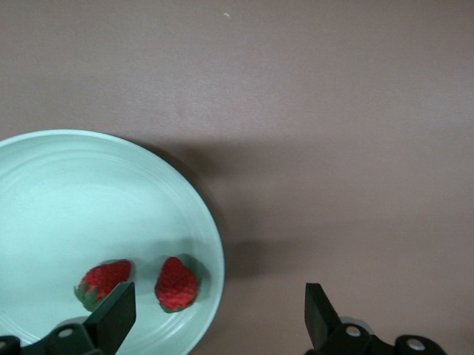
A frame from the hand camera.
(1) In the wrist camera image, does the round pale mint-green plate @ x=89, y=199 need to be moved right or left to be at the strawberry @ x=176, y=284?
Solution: Right.
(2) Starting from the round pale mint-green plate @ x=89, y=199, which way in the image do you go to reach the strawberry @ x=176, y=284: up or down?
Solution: Down.
